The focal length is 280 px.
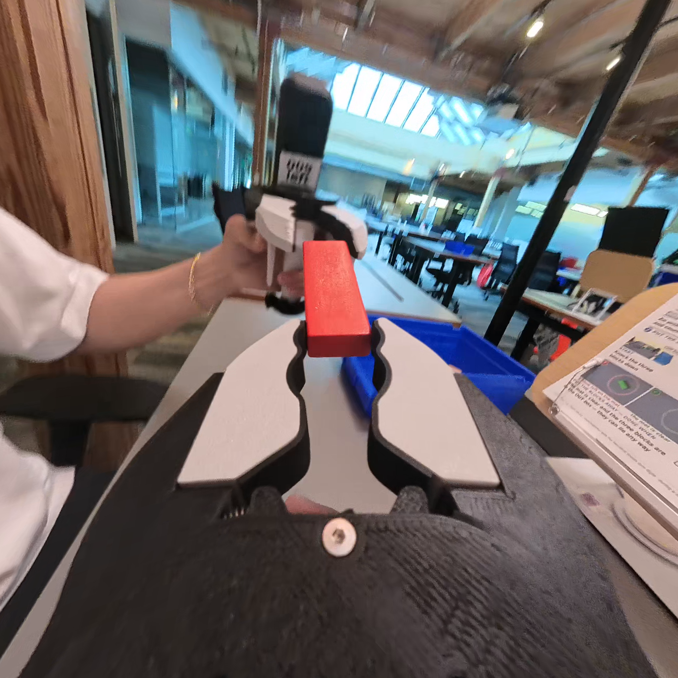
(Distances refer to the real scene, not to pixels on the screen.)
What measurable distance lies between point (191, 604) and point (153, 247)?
15.213 ft

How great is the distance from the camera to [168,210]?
486.3 cm

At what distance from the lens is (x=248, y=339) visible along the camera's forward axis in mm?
599

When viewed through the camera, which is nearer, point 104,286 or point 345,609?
point 345,609

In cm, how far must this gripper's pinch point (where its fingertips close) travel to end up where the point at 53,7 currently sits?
89.0

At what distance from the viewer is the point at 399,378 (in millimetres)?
92

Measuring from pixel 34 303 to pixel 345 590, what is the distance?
0.436 metres

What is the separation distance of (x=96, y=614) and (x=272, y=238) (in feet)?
0.576

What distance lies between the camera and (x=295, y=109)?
0.775 feet

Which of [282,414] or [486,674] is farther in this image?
[282,414]

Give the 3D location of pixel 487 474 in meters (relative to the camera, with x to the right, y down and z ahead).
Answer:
(0.033, 0.030, 0.064)

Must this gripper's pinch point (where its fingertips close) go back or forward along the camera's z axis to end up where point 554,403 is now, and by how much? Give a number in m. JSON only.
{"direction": "forward", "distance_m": 0.240}

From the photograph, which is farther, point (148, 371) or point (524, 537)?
point (148, 371)

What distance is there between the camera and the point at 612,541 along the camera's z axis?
0.336m

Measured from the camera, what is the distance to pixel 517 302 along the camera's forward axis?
0.887 meters

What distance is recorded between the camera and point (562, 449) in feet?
1.577

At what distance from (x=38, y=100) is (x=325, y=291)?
2.617ft

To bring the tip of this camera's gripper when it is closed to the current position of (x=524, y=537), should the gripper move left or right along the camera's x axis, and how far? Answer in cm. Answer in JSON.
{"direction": "right", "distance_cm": 3.5}

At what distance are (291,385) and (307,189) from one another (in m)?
0.262

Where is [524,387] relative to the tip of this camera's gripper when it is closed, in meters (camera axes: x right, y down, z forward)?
(0.311, 0.089, 0.332)

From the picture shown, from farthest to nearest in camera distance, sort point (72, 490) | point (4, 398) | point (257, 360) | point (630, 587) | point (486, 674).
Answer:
point (4, 398) → point (72, 490) → point (630, 587) → point (257, 360) → point (486, 674)

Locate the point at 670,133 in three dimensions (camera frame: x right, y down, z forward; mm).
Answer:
(5559, -3441, 4766)

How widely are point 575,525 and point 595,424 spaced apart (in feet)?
1.305

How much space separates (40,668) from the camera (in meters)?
0.040

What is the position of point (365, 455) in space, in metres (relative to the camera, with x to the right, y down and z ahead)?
(0.035, 0.157, 0.383)

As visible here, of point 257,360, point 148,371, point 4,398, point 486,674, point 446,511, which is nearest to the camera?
point 486,674

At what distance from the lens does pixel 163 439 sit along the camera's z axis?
0.235 ft
